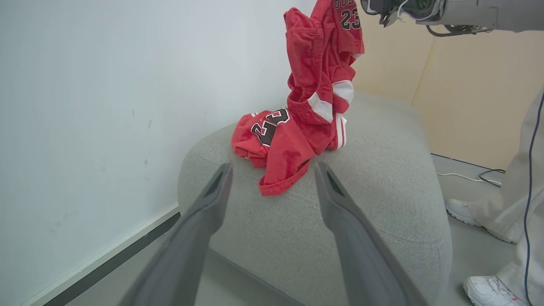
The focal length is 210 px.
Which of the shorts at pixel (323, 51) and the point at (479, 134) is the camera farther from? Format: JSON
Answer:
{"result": "point at (479, 134)"}
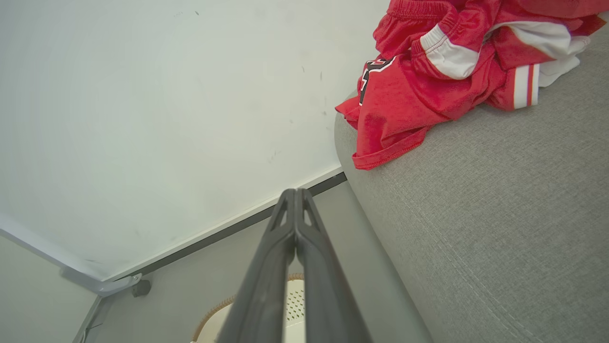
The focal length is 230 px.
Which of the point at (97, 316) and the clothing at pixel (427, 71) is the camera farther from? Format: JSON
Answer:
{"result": "point at (97, 316)"}
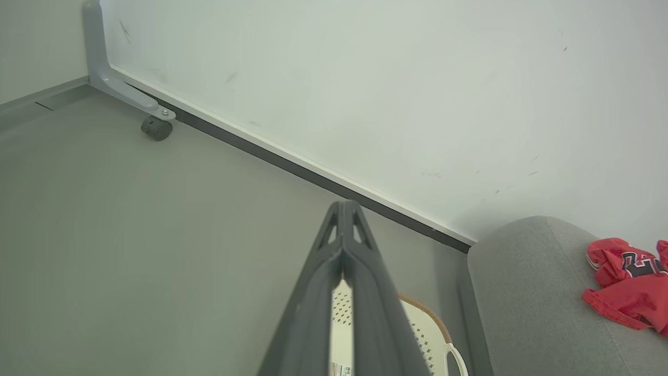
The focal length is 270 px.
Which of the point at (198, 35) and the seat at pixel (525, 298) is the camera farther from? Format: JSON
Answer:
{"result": "point at (198, 35)"}
